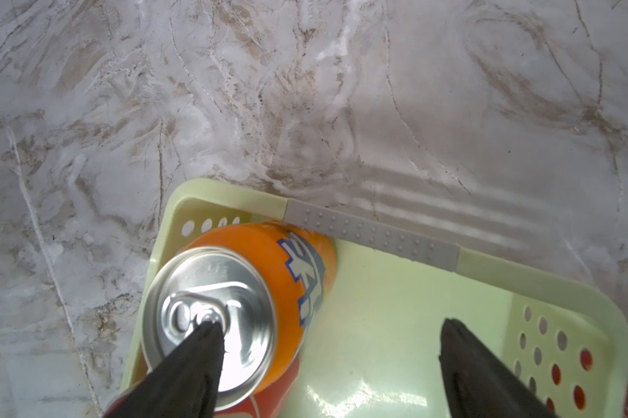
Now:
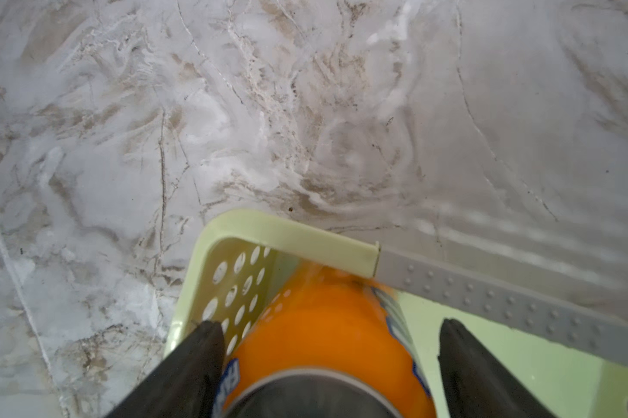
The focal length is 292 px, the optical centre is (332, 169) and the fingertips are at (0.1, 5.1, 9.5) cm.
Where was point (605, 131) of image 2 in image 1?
[506, 119]
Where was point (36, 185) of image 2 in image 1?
[65, 184]
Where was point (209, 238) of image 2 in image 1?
[176, 199]
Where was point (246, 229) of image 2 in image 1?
[202, 191]
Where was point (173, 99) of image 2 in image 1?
[169, 111]
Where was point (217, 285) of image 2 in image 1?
[185, 238]
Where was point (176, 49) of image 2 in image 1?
[171, 73]
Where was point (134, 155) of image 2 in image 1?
[139, 157]
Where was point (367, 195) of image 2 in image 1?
[318, 180]
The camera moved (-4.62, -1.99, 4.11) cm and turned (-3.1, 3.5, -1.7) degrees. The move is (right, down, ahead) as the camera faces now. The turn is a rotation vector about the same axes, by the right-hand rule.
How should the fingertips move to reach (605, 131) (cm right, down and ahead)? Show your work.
Same point in image 1: (506, 119)
Lens distortion: small
Corrected for the turn = (506, 119) rotated by (3.1, -3.5, 1.7) degrees = (486, 109)
Disparity in x = 486 - 605 = -119 px
Pixels from centre = 486 - 332 = 154 px
Depth = (focal length * move right - pixels from centre * move ahead) / disparity = (292 * (-4.62) - 154 * 4.11) / (-119) = (-1349.04 - 632.94) / (-119) = -1981.98 / (-119) = 16.7 cm
Right of the camera ~ 15.7 cm
Down from the camera ~ -2.0 cm
From the fingertips = (right, down, depth) - fingertips = (15.7, -2.0, 16.7) - (0.1, 5.1, 9.5) = (15.6, -7.1, 7.2) cm
Between the fingers? no
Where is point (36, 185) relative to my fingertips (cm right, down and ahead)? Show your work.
Same point in image 1: (65, 184)
Lens distortion: small
Corrected for the turn = (65, 184) rotated by (3.1, -3.5, 1.7) degrees = (30, 160)
Disparity in y = 160 - 185 = -25 px
Pixels from centre = 160 - 169 = -9 px
Depth = (focal length * move down - pixels from centre * move ahead) / disparity = (292 * (-1.99) - (-9) * 4.11) / (-25) = (-581.08 - (-36.99)) / (-25) = -544.09 / (-25) = 21.8 cm
Right of the camera = (x - centre x) * depth / focal length = (36 - 332) * 21.8 / 292 = -22.1 cm
Down from the camera = (y - centre y) * depth / focal length = (185 - 169) * 21.8 / 292 = 1.2 cm
From the fingertips = (right, down, depth) - fingertips = (-22.1, 1.2, 21.8) - (0.1, 5.1, 9.5) = (-22.2, -3.9, 12.3) cm
Between the fingers? no
